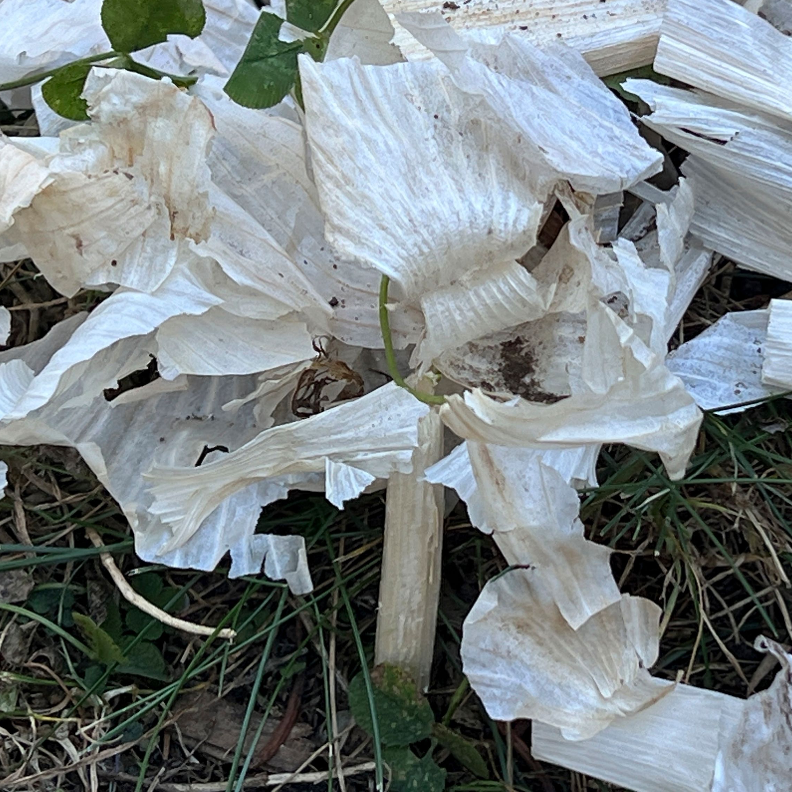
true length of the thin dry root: 0.033 m.
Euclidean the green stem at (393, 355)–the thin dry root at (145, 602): 0.068 m.
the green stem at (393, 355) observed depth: 0.268 m.
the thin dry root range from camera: 0.286 m.
